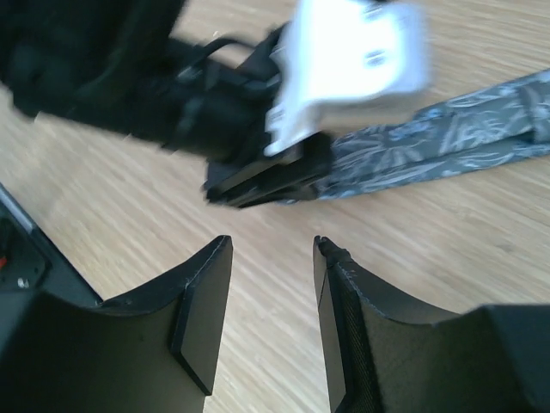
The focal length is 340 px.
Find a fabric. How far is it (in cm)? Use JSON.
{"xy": [497, 125], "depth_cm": 23.9}
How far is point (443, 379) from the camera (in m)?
0.045
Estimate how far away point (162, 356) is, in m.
0.063
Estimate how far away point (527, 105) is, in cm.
23.4
